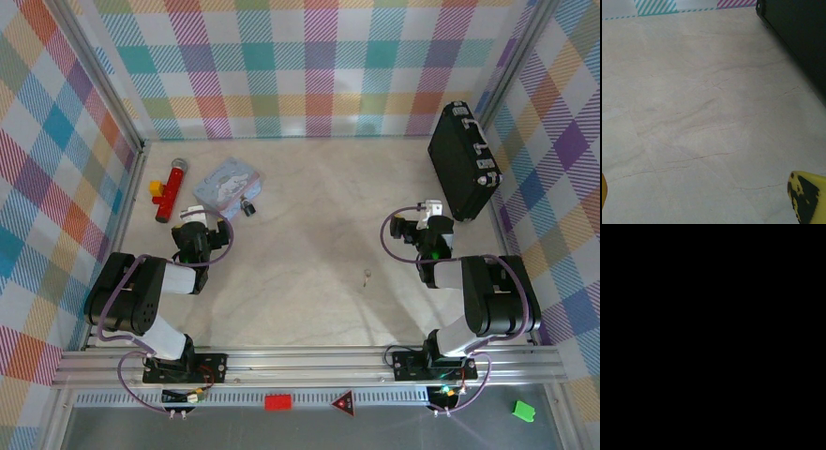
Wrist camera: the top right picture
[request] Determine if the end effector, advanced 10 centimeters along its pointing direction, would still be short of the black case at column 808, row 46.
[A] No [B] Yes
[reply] [B]
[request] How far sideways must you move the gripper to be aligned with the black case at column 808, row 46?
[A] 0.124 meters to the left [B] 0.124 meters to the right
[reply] [B]
